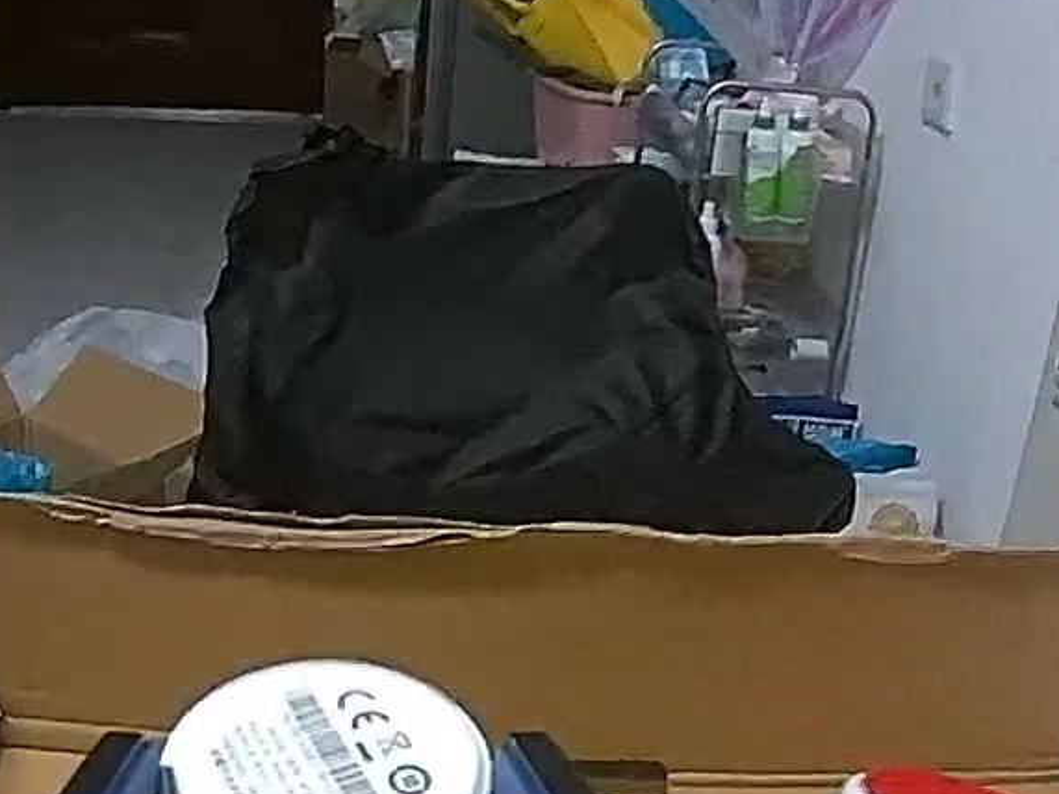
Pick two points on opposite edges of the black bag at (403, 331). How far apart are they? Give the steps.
Physical span ≈ 50.1 cm
Endpoints: (203, 312), (739, 365)
Apparent span = √((739 − 203)² + (365 − 312)²) = 539 px
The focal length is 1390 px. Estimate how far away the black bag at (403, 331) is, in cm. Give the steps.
Depth = focal length × physical span / apparent span = 1390 × 50.1 / 539 = 129.2 cm
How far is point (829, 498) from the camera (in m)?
1.07
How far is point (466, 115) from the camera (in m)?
2.81
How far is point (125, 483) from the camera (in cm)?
155.5
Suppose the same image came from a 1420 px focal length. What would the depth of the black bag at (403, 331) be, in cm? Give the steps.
Depth = focal length × physical span / apparent span = 1420 × 50.1 / 539 = 132.0 cm
